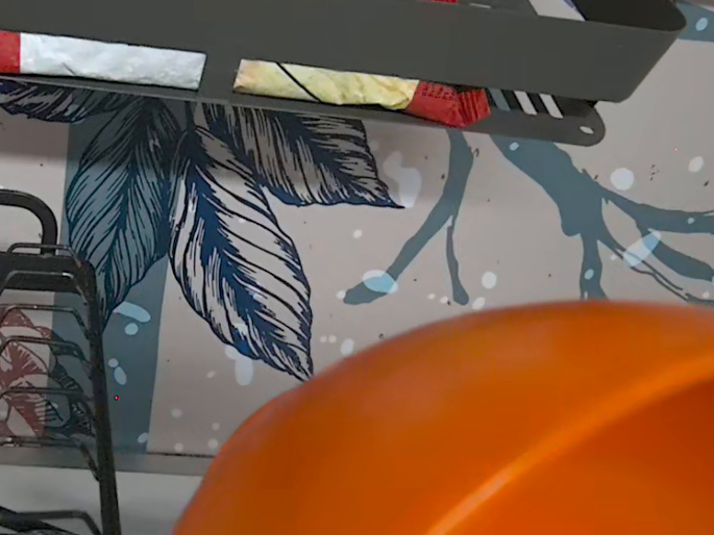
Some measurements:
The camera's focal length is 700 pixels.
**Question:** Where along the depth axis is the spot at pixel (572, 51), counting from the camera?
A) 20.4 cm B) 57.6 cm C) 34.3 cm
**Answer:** C

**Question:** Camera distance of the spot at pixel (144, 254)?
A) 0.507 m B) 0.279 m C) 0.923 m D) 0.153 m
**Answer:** A

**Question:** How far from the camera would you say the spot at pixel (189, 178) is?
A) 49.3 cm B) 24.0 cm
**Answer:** A

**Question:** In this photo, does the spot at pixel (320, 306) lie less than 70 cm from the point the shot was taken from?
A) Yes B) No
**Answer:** A

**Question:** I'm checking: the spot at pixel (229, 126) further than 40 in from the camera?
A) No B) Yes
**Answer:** A

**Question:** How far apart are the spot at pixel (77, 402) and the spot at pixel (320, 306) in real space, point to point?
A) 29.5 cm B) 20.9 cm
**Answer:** B

